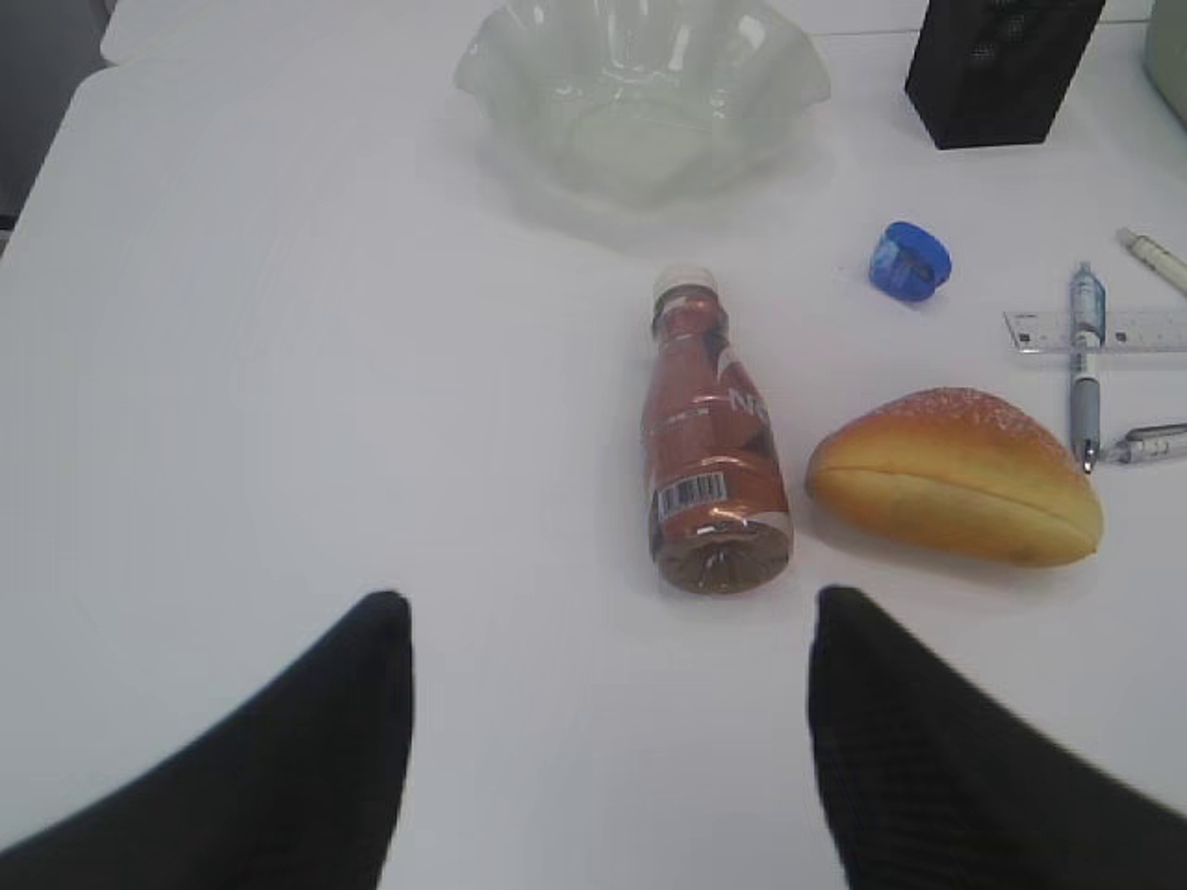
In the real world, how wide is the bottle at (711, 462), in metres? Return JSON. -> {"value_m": 0.055}
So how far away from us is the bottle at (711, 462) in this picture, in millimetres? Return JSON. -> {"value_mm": 358}
